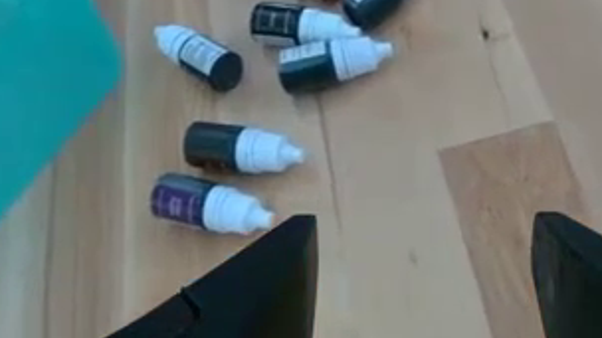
Q: is the spot at <28, 234> nearer to camera compared to the spot at <505, 228>
Reply YES or NO.
A: NO
Q: Tell me if the spot at <402, 327> is farther away than the spot at <103, 155>. Reply YES or NO.
A: NO
Q: what depth is the spot at <222, 208> at
A: about 244 mm
